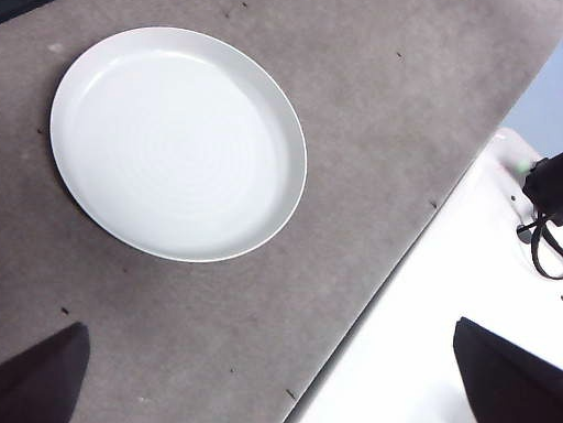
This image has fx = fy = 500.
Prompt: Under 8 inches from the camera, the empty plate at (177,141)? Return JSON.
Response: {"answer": false}

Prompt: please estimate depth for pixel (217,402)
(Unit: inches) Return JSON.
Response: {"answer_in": 12.8}

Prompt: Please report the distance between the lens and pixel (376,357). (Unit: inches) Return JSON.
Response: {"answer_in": 15.2}

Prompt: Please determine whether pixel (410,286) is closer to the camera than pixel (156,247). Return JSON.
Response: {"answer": false}

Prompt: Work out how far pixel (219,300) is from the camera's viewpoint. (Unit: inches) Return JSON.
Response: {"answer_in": 13.8}

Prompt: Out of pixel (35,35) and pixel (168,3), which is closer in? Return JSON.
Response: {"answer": "pixel (35,35)"}

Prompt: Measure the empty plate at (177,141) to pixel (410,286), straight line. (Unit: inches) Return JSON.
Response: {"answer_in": 8.8}

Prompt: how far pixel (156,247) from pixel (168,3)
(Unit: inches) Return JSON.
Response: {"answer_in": 8.4}

